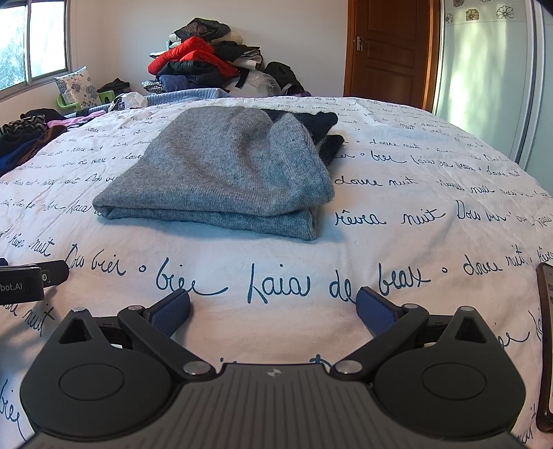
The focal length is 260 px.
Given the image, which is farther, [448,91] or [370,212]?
[448,91]

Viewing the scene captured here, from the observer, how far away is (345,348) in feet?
0.35

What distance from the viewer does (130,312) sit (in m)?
0.08

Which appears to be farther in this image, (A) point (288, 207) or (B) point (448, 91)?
(B) point (448, 91)

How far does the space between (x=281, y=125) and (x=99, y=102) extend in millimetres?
2619

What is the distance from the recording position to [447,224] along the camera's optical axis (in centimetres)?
18.5

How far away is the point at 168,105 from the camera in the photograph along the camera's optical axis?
62.3 cm

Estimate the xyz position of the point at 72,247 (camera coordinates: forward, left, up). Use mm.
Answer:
(162, 162, -13)

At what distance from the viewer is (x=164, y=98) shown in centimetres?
95.1

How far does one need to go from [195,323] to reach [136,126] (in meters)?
0.49

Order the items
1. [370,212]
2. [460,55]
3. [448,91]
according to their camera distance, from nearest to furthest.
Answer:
1. [370,212]
2. [460,55]
3. [448,91]

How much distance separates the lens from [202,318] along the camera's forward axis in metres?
0.12

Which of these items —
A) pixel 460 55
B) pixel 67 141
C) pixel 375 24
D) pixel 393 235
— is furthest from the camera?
pixel 375 24

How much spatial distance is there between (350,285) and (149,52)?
2973 mm

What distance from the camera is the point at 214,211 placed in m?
0.16

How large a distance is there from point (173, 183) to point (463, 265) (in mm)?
213

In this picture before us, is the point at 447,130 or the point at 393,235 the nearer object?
the point at 393,235

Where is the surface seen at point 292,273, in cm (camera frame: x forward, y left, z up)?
(14.3, -1.0, -2.4)

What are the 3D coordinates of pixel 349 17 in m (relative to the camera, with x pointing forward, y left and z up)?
(1.710, -0.696, 1.969)

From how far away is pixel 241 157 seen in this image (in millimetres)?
192

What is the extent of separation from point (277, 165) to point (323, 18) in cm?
252.6

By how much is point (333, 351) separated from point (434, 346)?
0.06 meters

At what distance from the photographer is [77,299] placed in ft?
0.40
